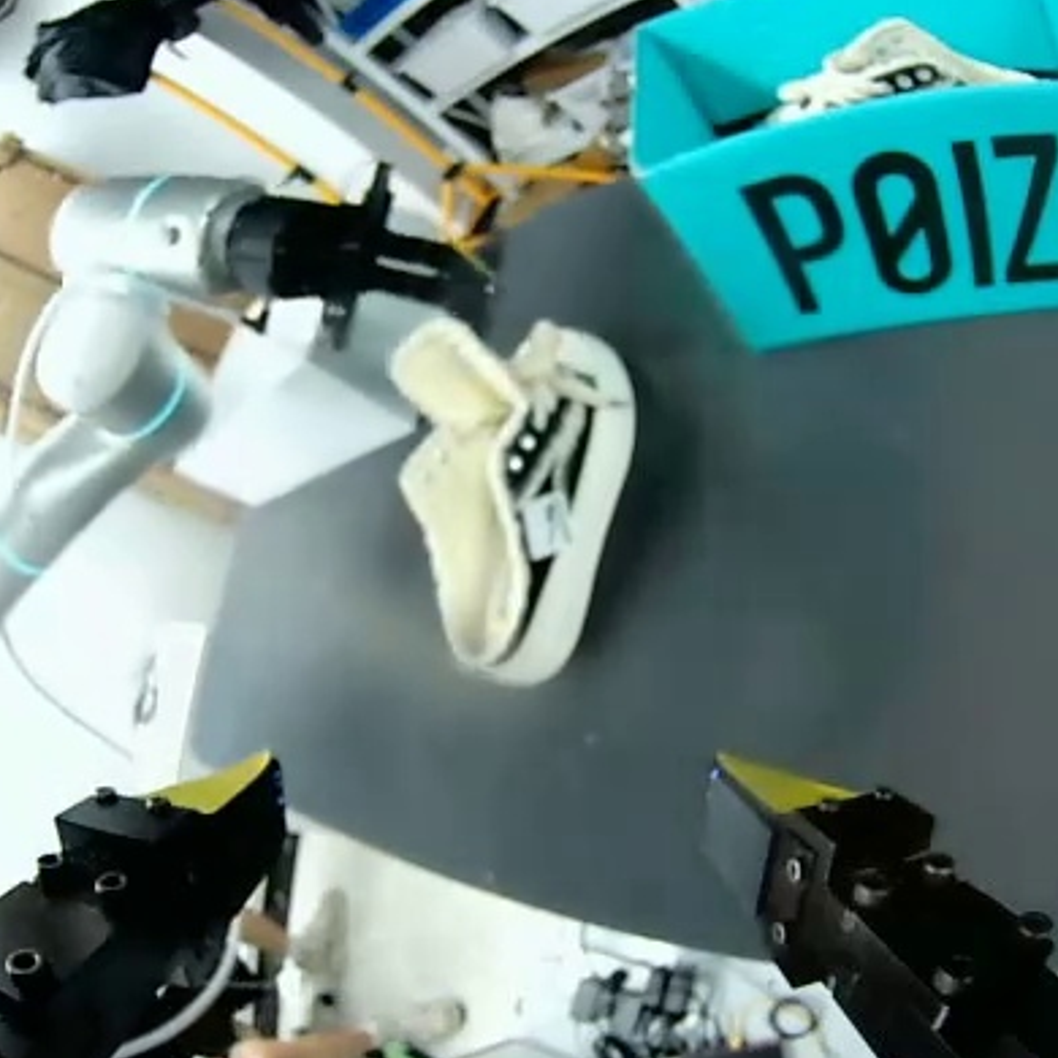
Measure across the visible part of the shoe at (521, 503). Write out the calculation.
True size ≈ 13.3 cm
Endpoints: (405, 503), (617, 503)
Size in the image = 617 − 405 = 212 px
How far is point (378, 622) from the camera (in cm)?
50.6
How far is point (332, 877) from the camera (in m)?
1.48
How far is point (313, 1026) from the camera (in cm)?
130.6
